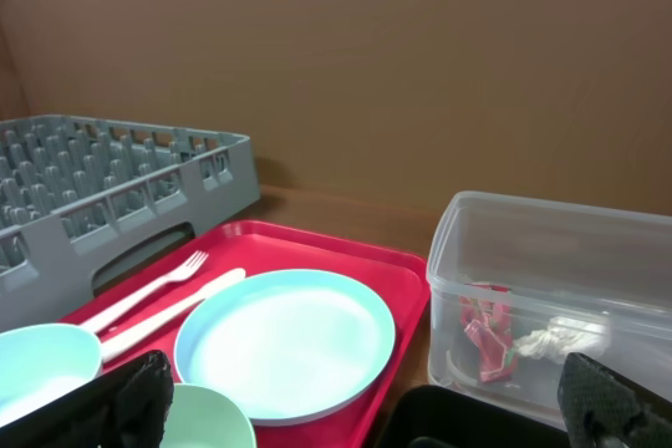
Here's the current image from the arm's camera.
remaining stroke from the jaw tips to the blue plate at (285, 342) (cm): 20.9
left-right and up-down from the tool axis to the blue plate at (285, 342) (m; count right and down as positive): [-0.073, 0.174]
